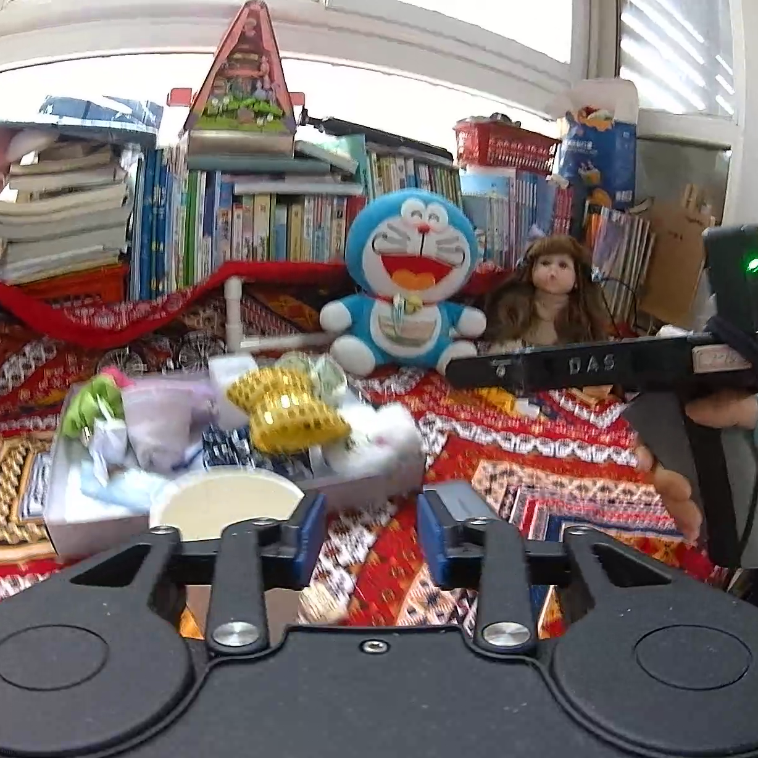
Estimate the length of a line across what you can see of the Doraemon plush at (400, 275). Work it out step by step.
Physical size ~ 22.6 cm
Edge pixels: (397, 191), (404, 363)
Size in the image = sqrt((404 - 397)**2 + (363 - 191)**2) = 172 px
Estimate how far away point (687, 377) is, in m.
0.187
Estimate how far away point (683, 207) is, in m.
0.818
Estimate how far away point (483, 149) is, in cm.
79.0
